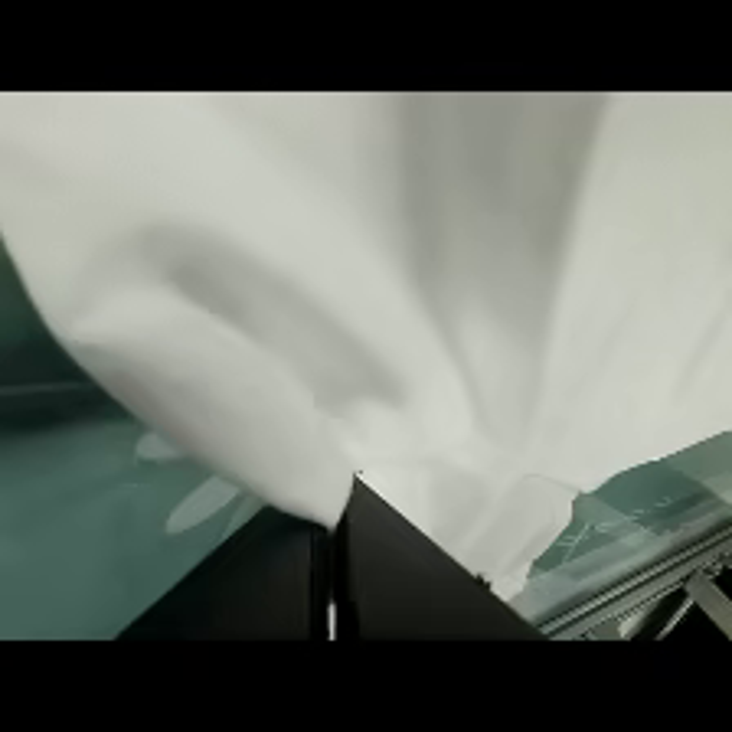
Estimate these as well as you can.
Q: Which one is closer to the lens, the point at x=119, y=194 or the point at x=700, y=488, in this image? Use a full sentence.
A: In this photo, of the point at x=119, y=194 and the point at x=700, y=488, the one closer to the camera is the point at x=119, y=194.
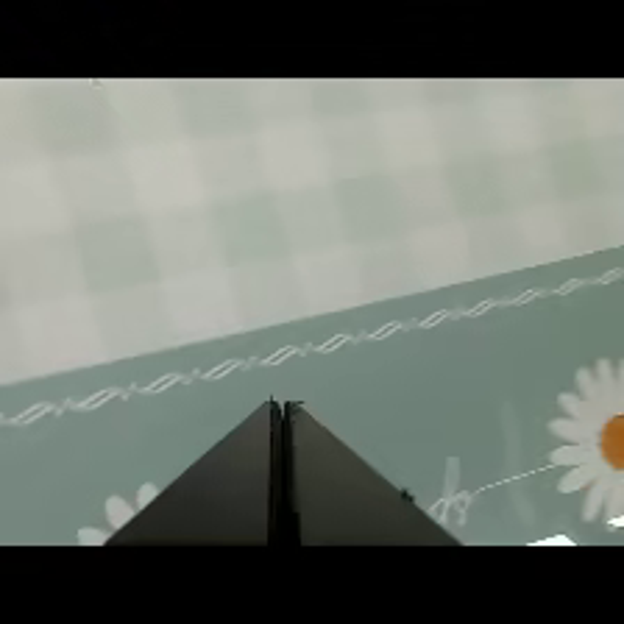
Q: Which one is closer to the lens, the point at x=591, y=399 or the point at x=107, y=516, in this image? Use a full sentence.
A: In this photo, of the point at x=591, y=399 and the point at x=107, y=516, the one closer to the camera is the point at x=107, y=516.
